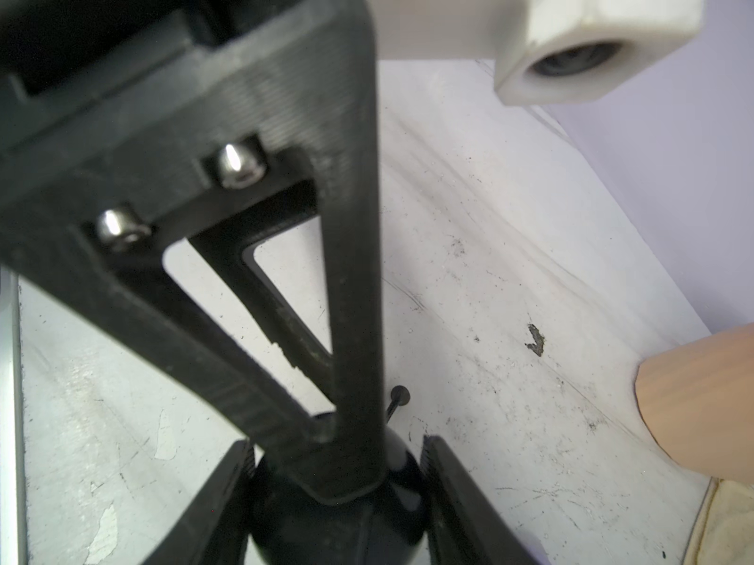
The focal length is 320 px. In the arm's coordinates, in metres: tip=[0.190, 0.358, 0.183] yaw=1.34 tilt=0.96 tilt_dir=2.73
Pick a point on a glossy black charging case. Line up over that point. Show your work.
Glossy black charging case: pixel (293, 523)
Spot straight below the gripper: (330, 454)
Error right in the picture ≈ -0.011 m
Error up in the picture ≈ -0.014 m
Picture right, in the arm's axes = (cos(yaw), sin(yaw)) = (cos(1.34), sin(1.34)) = (0.229, 0.973)
Picture up, in the arm's axes = (-sin(yaw), cos(yaw)) = (-0.973, 0.229)
Move = error right × picture right + error up × picture up = -0.011 × (0.229, 0.973) + (-0.014) × (-0.973, 0.229) = (0.011, -0.014) m
New position = tip + move = (0.190, 0.358) + (0.011, -0.014) = (0.201, 0.344) m
Length of the move = √(0.011² + (-0.014)²) = 0.018 m
Lined up before the move (within 0.02 m)? 0.018 < 0.02, so yes
